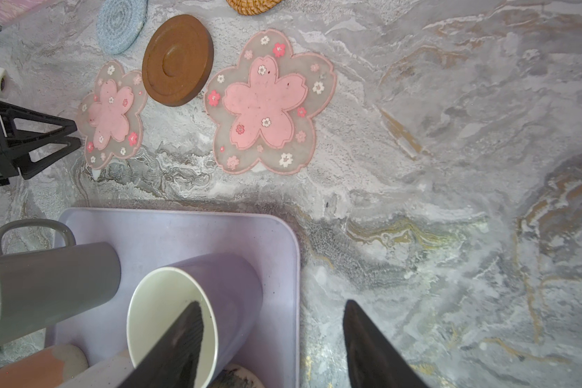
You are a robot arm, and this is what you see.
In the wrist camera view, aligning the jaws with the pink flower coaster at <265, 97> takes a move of 0.1 inches to the left and 1.9 inches up.
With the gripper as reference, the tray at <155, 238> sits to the left.
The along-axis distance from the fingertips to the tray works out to 6.8 inches.
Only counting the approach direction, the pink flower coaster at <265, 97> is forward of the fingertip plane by 8.1 inches.
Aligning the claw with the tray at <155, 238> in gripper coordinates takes 5.6 inches to the left and 4.2 inches down.
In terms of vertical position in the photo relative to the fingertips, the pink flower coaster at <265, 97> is further up.
